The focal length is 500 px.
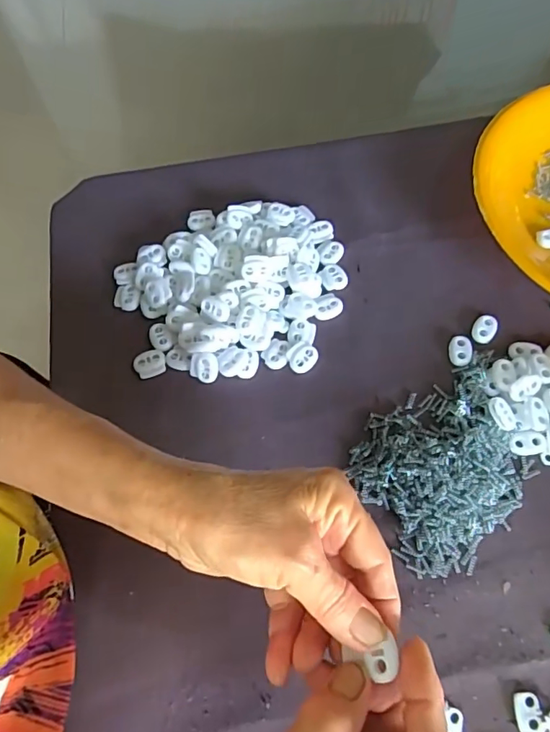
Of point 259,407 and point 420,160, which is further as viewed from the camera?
point 420,160

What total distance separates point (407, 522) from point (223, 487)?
0.144 meters

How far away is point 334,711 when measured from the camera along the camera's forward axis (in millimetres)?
193

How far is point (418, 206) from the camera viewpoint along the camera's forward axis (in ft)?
1.332

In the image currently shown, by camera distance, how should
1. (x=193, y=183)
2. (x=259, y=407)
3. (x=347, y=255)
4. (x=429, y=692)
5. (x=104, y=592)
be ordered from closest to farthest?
(x=429, y=692)
(x=104, y=592)
(x=259, y=407)
(x=347, y=255)
(x=193, y=183)

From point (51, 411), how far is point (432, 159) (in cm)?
35.3

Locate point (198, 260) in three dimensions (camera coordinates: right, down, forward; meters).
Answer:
(-0.057, -0.078, 0.377)

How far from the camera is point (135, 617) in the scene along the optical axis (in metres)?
0.291

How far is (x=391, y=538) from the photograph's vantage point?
0.302m

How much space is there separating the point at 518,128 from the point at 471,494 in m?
0.300

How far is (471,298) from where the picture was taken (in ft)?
1.201

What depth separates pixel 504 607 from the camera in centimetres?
28.4

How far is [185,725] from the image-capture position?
26.8cm

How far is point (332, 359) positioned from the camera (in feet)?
1.158

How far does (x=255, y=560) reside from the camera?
7.84 inches

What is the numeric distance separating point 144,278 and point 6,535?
0.193 m

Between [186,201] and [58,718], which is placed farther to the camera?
[186,201]

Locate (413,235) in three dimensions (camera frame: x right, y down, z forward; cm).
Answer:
(11.1, -10.5, 40.1)

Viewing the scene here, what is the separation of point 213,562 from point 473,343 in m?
0.242

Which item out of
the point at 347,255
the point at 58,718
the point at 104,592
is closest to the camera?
the point at 58,718

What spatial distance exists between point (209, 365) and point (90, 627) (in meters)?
0.170

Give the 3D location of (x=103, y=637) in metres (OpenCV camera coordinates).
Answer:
(-0.097, 0.153, 0.288)
